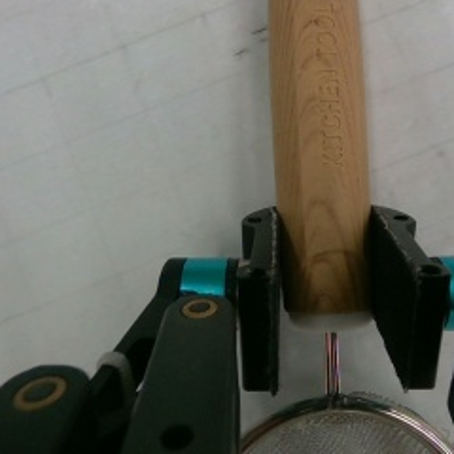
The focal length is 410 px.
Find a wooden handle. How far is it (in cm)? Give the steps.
Pixel: (313, 25)
Edge pixels: (274, 160), (365, 155)
Span in pixels = √((365 - 274)² + (160 - 155)²) = 91 px
Real span ≈ 1.9 cm
Depth = focal length × real span / span in pixels = 410 × 1.9 / 91 = 8.6 cm
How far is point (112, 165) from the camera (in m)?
0.11
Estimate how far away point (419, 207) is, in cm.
11.0
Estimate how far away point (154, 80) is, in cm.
11.2
